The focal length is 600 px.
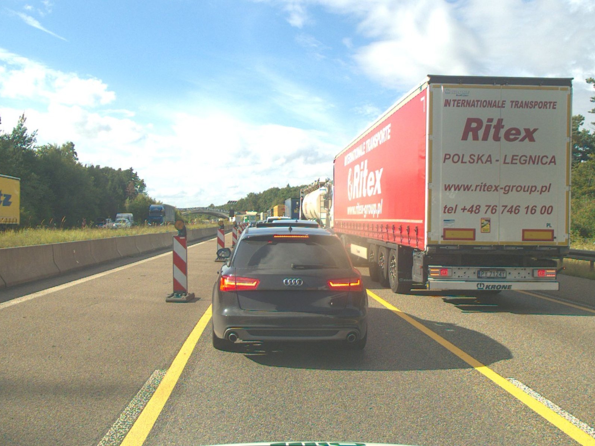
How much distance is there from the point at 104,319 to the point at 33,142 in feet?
244

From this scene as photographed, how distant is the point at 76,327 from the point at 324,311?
4.05 metres

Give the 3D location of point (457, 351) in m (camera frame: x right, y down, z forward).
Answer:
(1.90, 1.45, 7.19)

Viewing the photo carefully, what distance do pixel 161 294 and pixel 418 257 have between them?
5.06 meters

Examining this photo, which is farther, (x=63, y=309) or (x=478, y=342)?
(x=63, y=309)

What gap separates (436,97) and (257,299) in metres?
5.53

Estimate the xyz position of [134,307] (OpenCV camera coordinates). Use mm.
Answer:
(-2884, 1424, 10577)

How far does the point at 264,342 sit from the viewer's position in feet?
24.2

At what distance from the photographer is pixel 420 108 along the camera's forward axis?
36.6 feet

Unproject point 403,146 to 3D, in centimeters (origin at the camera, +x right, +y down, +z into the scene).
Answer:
(220, -151, 1247)

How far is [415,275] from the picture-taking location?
33.9ft

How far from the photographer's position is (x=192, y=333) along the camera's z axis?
26.3 feet

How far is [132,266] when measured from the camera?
20.0 metres

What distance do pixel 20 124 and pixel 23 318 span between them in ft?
246

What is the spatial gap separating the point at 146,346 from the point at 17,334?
2.03m

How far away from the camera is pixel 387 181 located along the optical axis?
14.0 metres

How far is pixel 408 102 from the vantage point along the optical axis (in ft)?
39.6

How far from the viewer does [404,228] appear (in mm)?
12106

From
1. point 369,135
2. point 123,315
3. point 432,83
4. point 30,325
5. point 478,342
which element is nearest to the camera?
point 478,342

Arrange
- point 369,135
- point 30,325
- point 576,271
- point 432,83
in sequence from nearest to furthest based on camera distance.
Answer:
1. point 30,325
2. point 432,83
3. point 369,135
4. point 576,271

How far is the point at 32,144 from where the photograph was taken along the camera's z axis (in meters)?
76.7

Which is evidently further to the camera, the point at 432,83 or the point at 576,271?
the point at 576,271

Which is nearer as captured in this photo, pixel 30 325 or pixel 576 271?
pixel 30 325
